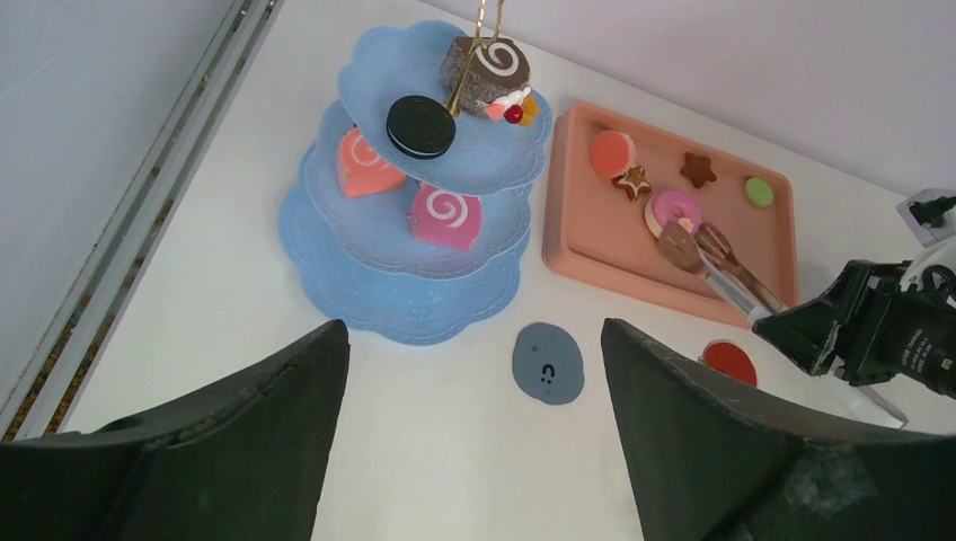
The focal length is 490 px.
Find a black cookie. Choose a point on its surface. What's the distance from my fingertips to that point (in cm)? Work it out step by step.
Where the fingertips would meet: pixel (475, 330), depth ≈ 14.9 cm
Black cookie: pixel (419, 124), depth ≈ 32.0 cm
Forward = object depth - fingertip depth = 32.0 - 14.9 = 17.1 cm
Right of the fingertips ≈ -3.8 cm
Down from the fingertips ≈ -11.6 cm
Straight-line distance = sqrt(forward^2 + right^2 + down^2) = sqrt(17.1^2 + (-3.8)^2 + (-11.6)^2) = 21.0 cm
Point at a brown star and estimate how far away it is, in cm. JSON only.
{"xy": [698, 171], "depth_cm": 64.9}
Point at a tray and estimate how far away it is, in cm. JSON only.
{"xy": [599, 239], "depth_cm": 57.8}
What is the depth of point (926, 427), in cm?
64.6
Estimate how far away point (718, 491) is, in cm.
7.8
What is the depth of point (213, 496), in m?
0.073
